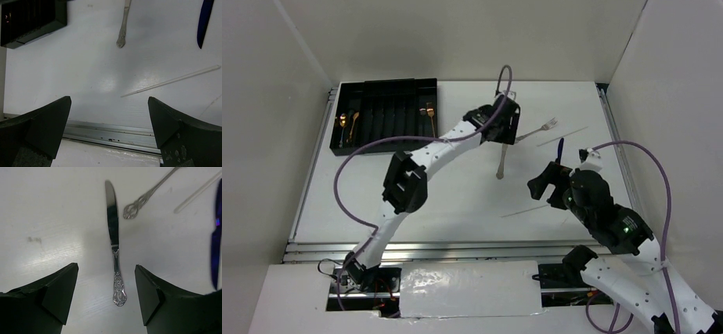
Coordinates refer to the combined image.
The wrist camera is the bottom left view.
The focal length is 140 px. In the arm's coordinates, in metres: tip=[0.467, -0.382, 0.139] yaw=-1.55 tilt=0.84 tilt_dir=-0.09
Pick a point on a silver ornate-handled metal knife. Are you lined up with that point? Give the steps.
Silver ornate-handled metal knife: pixel (113, 254)
Where the gripper would land if it went straight down: (101, 257)
Offset right in the image ≈ 0.024 m
Offset up in the image ≈ 0.007 m
Image right, in the arm's axes = (cos(yaw), sin(yaw)) = (cos(-1.55), sin(-1.55)) = (0.021, -1.000)
Image up, in the arm's axes = (-sin(yaw), cos(yaw)) = (1.000, 0.021)
Move = offset right × image right + offset up × image up = 0.024 × (0.021, -1.000) + 0.007 × (1.000, 0.021) = (0.008, -0.024) m
New position = tip + move = (0.467, -0.382) + (0.008, -0.024) = (0.475, -0.406) m
Length of the move = √(0.008² + (-0.024)²) = 0.025 m
Lined up (within 0.02 m)? 0.025 ≥ 0.02, so no
